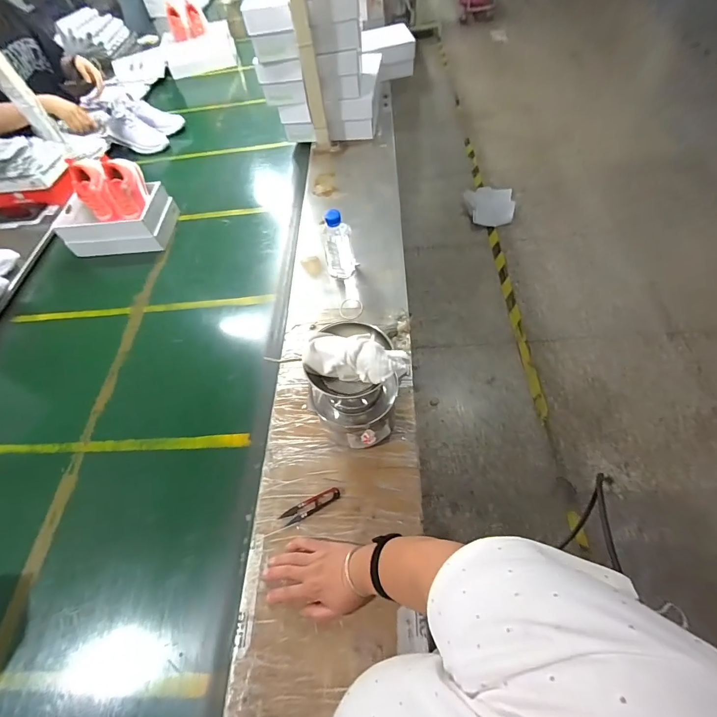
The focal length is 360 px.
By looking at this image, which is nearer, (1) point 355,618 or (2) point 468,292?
(1) point 355,618

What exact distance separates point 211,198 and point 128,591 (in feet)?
3.62

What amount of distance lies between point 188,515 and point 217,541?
74 millimetres

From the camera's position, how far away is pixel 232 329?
2.764ft

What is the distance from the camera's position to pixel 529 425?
1402 mm

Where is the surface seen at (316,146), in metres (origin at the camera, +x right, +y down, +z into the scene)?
(-0.138, -0.700, 1.191)

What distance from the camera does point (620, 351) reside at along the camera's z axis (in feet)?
5.11

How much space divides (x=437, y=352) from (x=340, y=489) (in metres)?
1.08

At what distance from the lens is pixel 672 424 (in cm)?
135.6

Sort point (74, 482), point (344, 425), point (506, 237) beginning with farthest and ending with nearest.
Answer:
point (506, 237) > point (74, 482) > point (344, 425)

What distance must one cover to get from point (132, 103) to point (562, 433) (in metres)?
2.04

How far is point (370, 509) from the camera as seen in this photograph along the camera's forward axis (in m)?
0.58

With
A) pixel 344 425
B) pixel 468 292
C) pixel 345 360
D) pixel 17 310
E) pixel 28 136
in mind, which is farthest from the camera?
pixel 468 292

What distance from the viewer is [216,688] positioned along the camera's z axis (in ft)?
1.62

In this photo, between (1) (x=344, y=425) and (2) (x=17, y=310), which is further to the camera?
(2) (x=17, y=310)

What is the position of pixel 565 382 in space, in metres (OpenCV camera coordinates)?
(0.877, 0.103, 1.531)

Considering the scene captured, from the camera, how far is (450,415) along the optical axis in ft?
4.69

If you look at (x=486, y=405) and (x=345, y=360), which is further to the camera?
(x=486, y=405)

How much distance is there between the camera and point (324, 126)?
1123 mm

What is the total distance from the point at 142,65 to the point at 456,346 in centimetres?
202.0

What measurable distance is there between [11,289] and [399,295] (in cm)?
104.9

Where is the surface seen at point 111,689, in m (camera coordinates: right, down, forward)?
(-0.346, 0.464, 0.507)

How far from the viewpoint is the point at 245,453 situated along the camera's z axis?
67.2 centimetres
